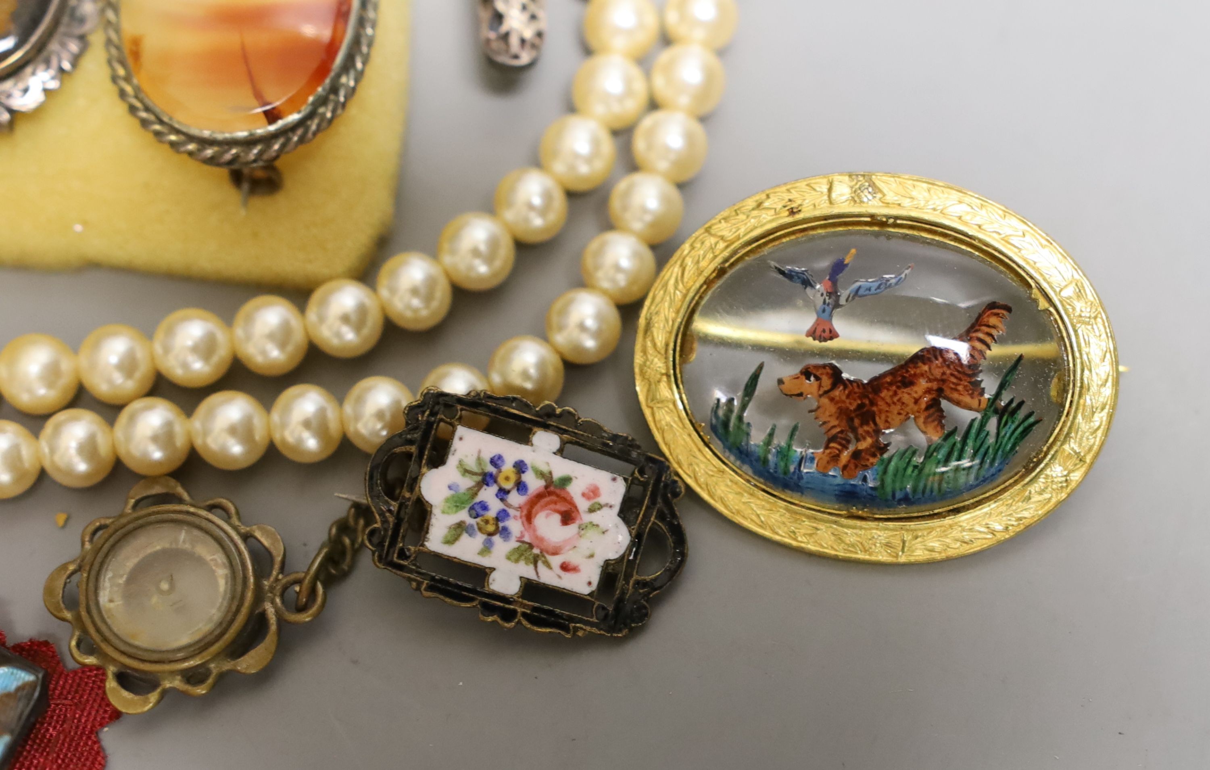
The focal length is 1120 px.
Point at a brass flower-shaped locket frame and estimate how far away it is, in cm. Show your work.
Location: (220, 639)
Edge pixels: (53, 615), (298, 576)
Span in pixels = √((298 − 53)² + (615 − 576)²) = 248 px
Real span ≈ 2.3 cm
Distance from the camera = focal length × real span / span in pixels = 1120 × 2.3 / 248 = 10.4 cm
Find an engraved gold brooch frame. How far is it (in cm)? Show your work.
Location: (893, 220)
Edge pixels: (639, 333), (1115, 395)
Span in pixels = √((1115 − 639)² + (395 − 333)²) = 480 px
Real span ≈ 4.5 cm
Distance from the camera = focal length × real span / span in pixels = 1120 × 4.5 / 480 = 10.5 cm
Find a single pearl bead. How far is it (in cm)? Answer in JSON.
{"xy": [192, 347], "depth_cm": 10.7}
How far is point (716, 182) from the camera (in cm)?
11.7
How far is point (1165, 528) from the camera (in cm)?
11.1
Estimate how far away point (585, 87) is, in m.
0.114
